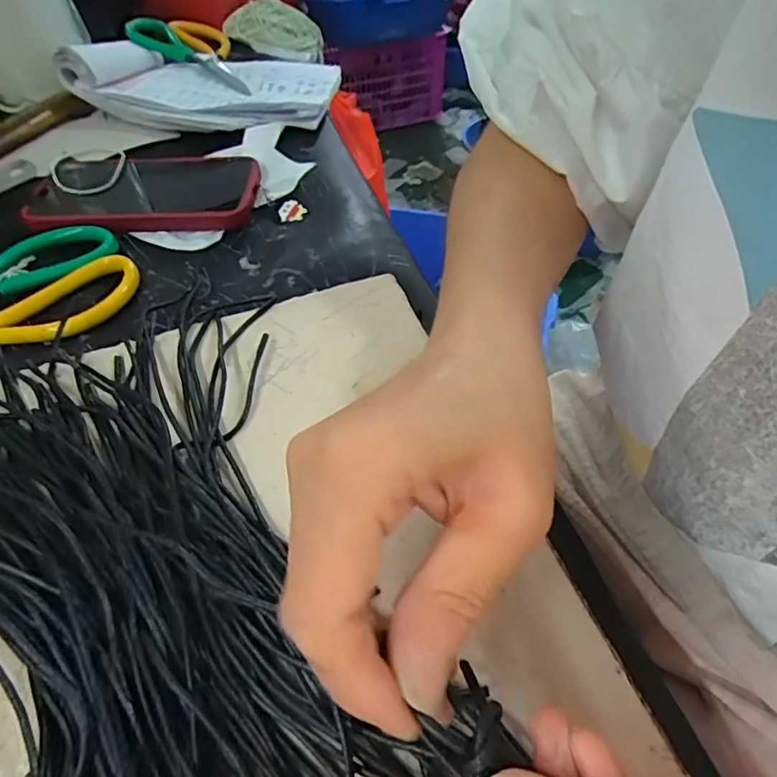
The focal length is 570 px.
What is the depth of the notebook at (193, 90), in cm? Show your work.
Opposite edges: (55, 70), (331, 103)
True size ≈ 25.3 cm
Size in the image = √((331 - 55)² + (103 - 70)²) = 278 px
Distance = focal length × true size / size in the image = 570 × 25.3 / 278 = 51.9 cm
